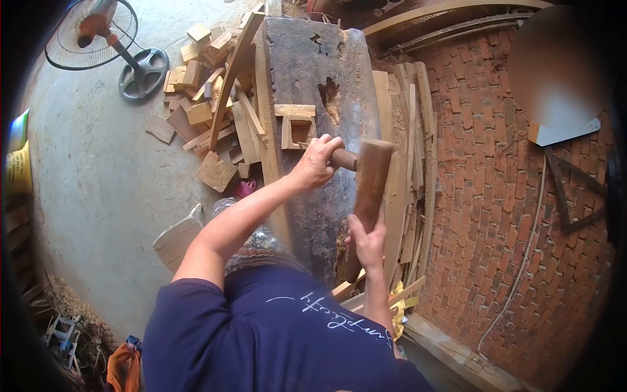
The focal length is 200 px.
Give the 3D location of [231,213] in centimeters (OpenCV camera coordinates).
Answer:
(-13.5, 2.7, 31.0)

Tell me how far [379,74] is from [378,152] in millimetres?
891

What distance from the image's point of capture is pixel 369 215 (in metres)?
0.35

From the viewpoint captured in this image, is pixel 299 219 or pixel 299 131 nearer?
pixel 299 131

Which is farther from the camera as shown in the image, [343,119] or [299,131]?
[343,119]

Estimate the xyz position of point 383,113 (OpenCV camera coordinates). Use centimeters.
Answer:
(37.1, -44.6, 96.7)

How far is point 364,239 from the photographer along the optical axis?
1.146 ft

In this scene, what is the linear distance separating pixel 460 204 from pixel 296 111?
1.37 metres

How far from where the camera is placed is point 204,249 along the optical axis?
10.11 inches

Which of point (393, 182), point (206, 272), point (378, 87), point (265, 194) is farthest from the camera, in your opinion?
point (393, 182)

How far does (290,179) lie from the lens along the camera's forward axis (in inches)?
14.31

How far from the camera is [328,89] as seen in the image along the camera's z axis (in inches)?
24.07

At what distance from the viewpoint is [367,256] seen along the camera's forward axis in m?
0.35

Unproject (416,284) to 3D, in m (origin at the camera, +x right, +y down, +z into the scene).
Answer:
(0.574, 0.491, 0.944)

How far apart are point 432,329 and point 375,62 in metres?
2.52

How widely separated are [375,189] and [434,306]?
2022 millimetres

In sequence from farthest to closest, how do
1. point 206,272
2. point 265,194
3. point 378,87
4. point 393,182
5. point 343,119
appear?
point 393,182 > point 378,87 > point 343,119 > point 265,194 > point 206,272

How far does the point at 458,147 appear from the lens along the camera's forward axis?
1.15 m

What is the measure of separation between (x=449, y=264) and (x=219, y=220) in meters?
1.79

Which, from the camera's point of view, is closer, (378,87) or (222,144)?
(378,87)

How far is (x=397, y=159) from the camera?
1.01m

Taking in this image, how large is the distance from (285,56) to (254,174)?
778 millimetres

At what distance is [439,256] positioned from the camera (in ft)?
4.87
